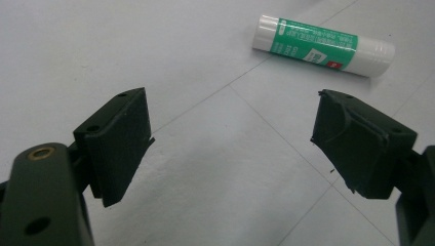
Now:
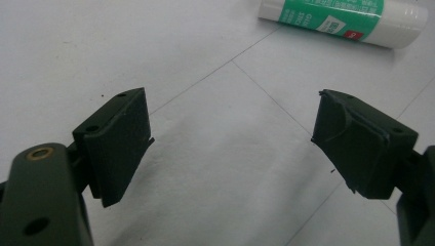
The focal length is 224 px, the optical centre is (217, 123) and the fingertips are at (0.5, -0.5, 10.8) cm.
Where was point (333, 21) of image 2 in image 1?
[316, 53]
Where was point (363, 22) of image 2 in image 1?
[341, 54]
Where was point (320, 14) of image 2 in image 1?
[305, 47]
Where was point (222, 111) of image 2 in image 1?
[219, 129]
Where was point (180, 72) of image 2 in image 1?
[182, 94]
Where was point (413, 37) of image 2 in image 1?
[385, 68]
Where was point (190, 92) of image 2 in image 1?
[191, 112]
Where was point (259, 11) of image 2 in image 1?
[252, 43]
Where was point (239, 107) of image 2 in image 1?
[235, 126]
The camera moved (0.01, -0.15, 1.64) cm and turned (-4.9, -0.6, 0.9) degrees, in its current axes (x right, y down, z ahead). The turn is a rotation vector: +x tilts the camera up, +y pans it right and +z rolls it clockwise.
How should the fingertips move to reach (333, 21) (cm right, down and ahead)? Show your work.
Same point in image 1: (316, 53)
Lens distortion: small, but the point shifts too little to triangulate reliably
Depth ≈ 13.6 cm
Right of the camera ≈ 7.2 cm
Down from the camera ≈ -6.3 cm
From the fingertips = (right, down, depth) − fingertips = (7.2, -6.3, 13.6) − (0.5, -0.5, 10.8) = (6.7, -5.8, 2.8) cm
Between the fingers? no
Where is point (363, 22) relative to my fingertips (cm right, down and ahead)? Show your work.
Same point in image 1: (341, 54)
Lens distortion: small
Without the rotation = (341, 54) rotated by (4.9, 0.6, -0.9) degrees = (347, 30)
Parallax in x = 347 − 363 = -16 px
Pixels from centre = 347 − 217 = 130 px
Depth = (focal length × move right − pixels from centre × move ahead) / parallax = (224 × 0.01 − 130 × 1.64) / (-16) = (2.24 − 213.2) / (-16) = -210.96 / (-16) = 13.2 cm
Right of the camera = (x − centre x) × depth / focal length = (363 − 217) × 13.2 / 224 = 8.6 cm
Down from the camera = (y − centre y) × depth / focal length = (22 − 123) × 13.2 / 224 = -6.0 cm
From the fingertips = (right, down, depth) − fingertips = (8.6, -6.0, 13.2) − (0.5, -0.5, 10.8) = (8.1, -5.5, 2.4) cm
Between the fingers? no
